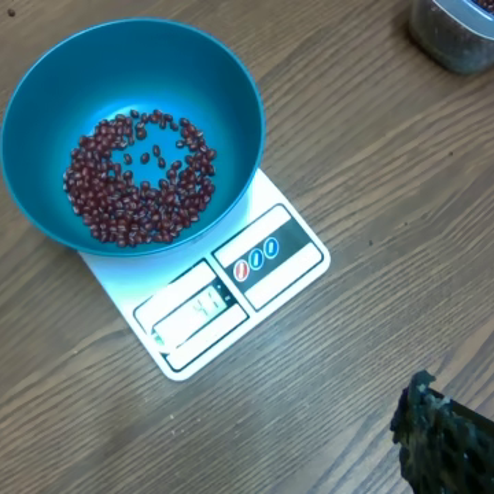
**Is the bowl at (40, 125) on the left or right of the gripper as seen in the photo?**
left

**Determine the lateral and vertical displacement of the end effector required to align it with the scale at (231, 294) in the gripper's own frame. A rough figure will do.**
right by 3cm, down by 10cm

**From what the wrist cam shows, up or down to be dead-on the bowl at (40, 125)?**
up

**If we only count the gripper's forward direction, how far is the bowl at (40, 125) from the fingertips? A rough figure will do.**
25cm

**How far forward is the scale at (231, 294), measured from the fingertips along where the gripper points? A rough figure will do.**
21cm

